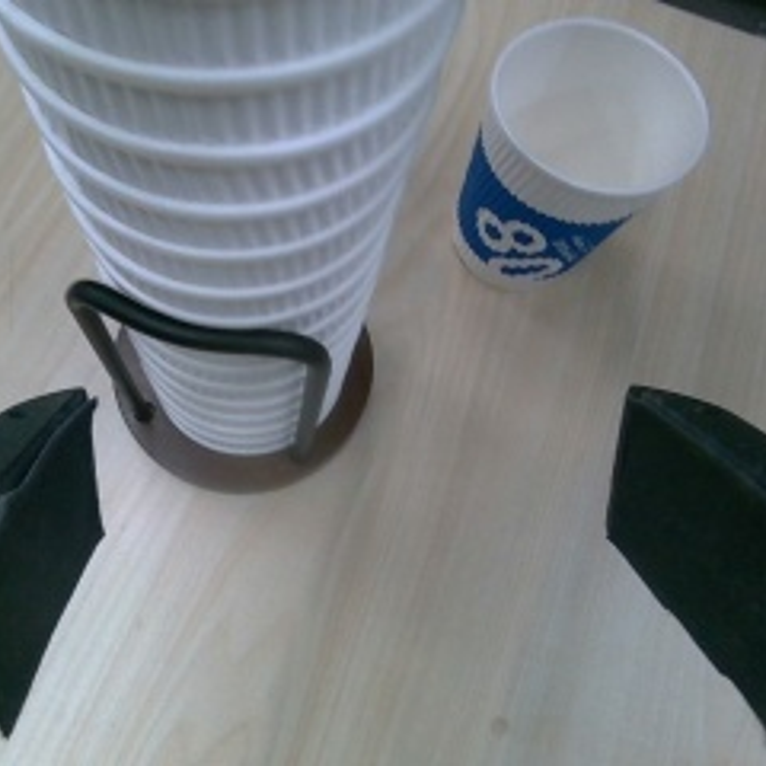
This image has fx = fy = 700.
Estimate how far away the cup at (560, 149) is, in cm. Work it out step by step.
True span ≈ 7.2 cm
Opposite edges: (494, 68), (620, 221)
Span in the image = √((620 − 494)² + (221 − 68)²) = 198 px
Depth = focal length × true span ÷ span in the image = 700 × 7.2 ÷ 198 = 25.5 cm
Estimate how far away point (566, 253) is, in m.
0.279
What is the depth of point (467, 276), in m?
0.321
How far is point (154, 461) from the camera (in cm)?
28.1
